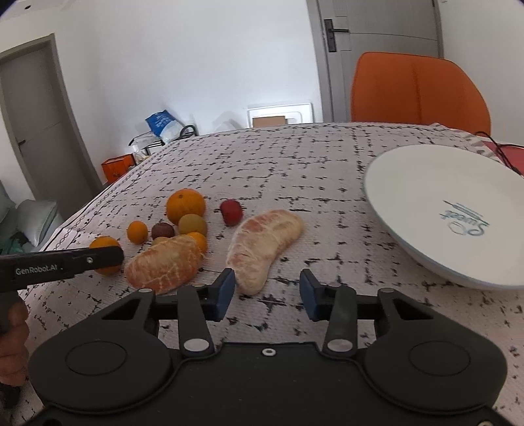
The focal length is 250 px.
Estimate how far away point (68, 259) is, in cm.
13.3
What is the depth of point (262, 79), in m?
1.51
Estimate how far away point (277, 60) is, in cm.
139.9
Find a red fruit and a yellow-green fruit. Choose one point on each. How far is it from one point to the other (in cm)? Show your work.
Red fruit: at (230, 209), depth ≈ 23.2 cm
Yellow-green fruit: at (192, 222), depth ≈ 22.1 cm
Gap in the image plane ≈ 3.7 cm
Depth gap = 23.2 − 22.1 = 1.1 cm
Straight-line distance = √(gap in the image plane² + depth gap²) = √(3.7² + 1.1²) = 3.9 cm
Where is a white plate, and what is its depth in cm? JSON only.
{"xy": [452, 206], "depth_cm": 19.5}
